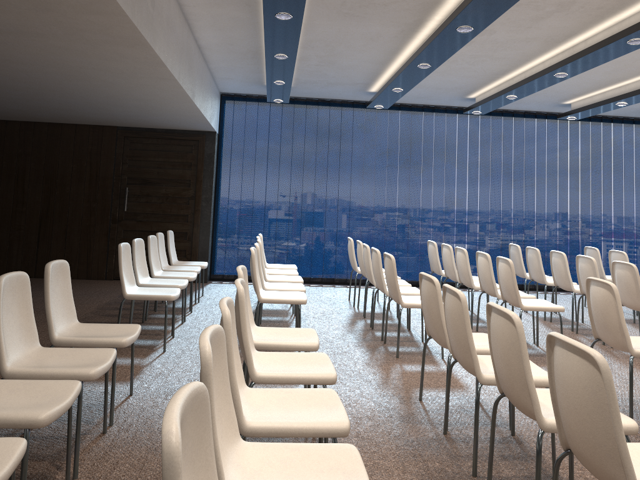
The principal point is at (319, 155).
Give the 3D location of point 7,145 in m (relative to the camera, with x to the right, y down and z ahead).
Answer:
(-4.95, -0.16, 8.69)

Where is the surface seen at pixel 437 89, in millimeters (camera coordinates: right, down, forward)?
(1784, -1000, 8339)

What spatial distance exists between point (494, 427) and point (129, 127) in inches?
299

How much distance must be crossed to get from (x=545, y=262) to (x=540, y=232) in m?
0.52

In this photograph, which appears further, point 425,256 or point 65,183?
point 425,256

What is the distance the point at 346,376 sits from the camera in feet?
14.0

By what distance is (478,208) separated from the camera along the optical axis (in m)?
9.68

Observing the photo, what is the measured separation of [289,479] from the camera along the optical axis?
172 centimetres

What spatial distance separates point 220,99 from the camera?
30.8 ft

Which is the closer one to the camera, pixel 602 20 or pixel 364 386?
pixel 364 386

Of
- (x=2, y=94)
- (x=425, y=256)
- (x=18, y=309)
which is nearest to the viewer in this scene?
(x=18, y=309)

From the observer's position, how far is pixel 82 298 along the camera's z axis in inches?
277

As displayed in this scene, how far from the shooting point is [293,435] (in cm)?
208

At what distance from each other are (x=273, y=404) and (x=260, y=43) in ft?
15.3

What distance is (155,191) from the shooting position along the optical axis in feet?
29.1

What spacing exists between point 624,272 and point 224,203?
596cm

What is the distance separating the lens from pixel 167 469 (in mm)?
966

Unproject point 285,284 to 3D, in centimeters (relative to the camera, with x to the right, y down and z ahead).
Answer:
(-36, 137, 584)

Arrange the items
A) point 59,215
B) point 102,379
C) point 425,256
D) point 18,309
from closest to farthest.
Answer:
point 18,309 < point 102,379 < point 59,215 < point 425,256

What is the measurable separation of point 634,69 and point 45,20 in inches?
256

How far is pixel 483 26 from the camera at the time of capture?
4754mm

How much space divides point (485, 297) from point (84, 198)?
21.4 ft

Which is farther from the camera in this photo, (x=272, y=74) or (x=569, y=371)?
(x=272, y=74)
